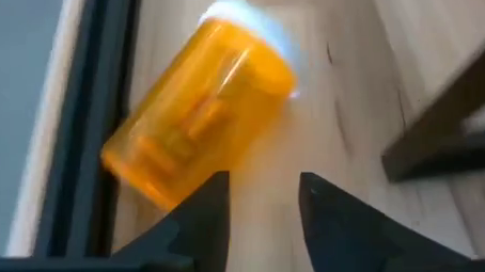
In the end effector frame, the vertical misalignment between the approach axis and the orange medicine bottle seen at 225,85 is 0.03 meters up.
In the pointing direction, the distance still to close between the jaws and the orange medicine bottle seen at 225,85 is 0.01 meters.
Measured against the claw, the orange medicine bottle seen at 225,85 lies left.
